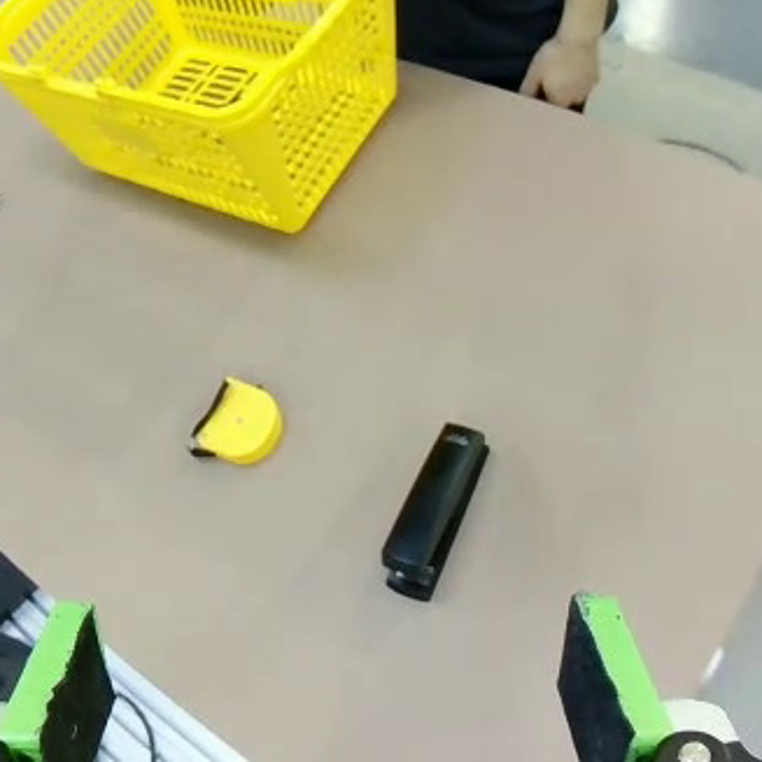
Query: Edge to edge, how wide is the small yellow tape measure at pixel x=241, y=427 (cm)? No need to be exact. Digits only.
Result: 6
